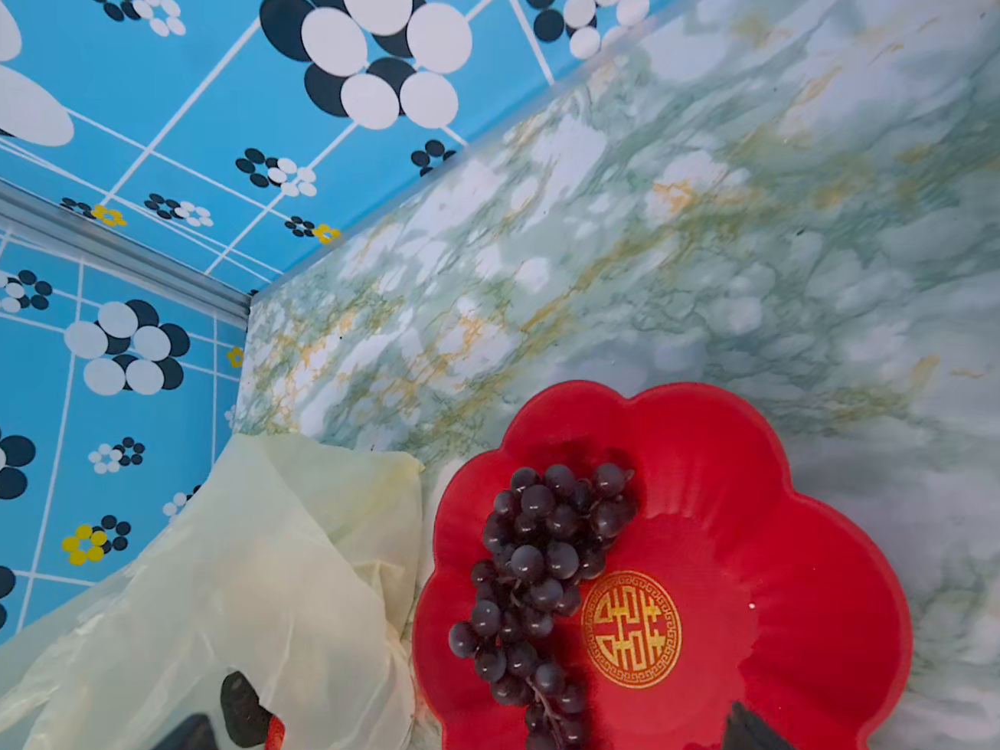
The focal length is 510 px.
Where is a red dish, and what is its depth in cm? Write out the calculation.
Position in the image: (755, 591)
Endpoints: (413, 646), (910, 656)
Size in the image = √((910 − 413)² + (656 − 646)²) = 497 px
Physical size ≈ 24.9 cm
Distance = focal length × physical size ÷ size in the image = 510 × 24.9 ÷ 497 = 25.6 cm
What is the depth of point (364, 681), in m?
0.286
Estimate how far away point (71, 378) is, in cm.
65.6
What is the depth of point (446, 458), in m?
0.424
